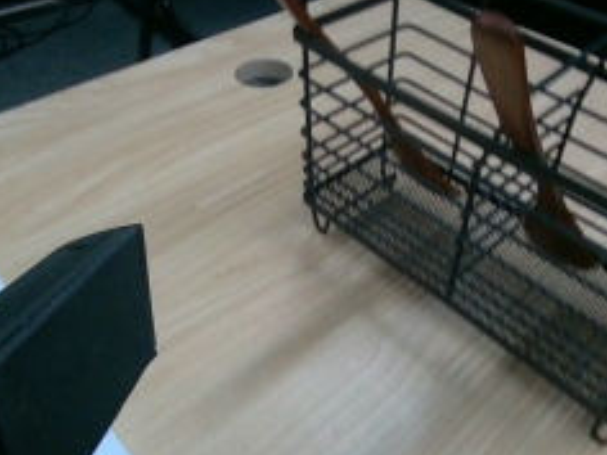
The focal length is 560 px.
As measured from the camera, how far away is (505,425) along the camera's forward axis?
248mm

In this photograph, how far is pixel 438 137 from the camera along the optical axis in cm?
39.6

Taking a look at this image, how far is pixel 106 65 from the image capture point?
172.6 centimetres

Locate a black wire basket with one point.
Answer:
(523, 222)

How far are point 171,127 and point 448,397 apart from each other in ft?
0.931

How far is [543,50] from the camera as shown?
0.247 metres

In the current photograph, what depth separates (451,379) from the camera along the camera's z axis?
0.266m

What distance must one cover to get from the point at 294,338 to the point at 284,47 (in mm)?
318

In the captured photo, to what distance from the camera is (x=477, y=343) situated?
0.280m

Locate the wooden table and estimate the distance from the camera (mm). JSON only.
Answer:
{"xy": [230, 245], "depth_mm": 336}

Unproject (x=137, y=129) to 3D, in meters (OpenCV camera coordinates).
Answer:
(-0.121, -0.072, 0.425)

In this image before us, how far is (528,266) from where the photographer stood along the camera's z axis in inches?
12.45

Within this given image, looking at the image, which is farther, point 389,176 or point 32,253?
point 389,176

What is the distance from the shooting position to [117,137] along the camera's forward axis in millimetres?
418

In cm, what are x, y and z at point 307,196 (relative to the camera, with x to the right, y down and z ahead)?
(0.3, -1.8, 32.5)

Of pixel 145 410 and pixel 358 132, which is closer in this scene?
pixel 145 410

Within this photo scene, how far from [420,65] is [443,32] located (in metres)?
0.072

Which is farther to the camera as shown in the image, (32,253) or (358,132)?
(358,132)
